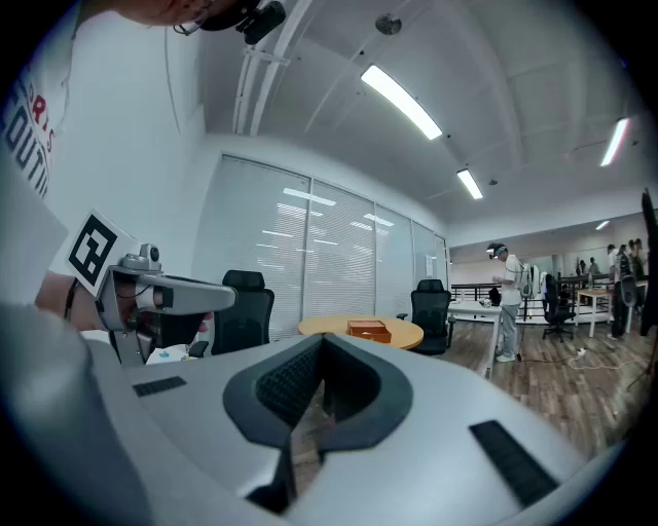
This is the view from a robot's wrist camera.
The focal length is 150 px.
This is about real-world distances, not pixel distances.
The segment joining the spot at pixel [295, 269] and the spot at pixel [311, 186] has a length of 106 centimetres.
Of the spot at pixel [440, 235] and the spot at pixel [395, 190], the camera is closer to the spot at pixel [395, 190].
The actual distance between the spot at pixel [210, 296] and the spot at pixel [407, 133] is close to 330 centimetres.
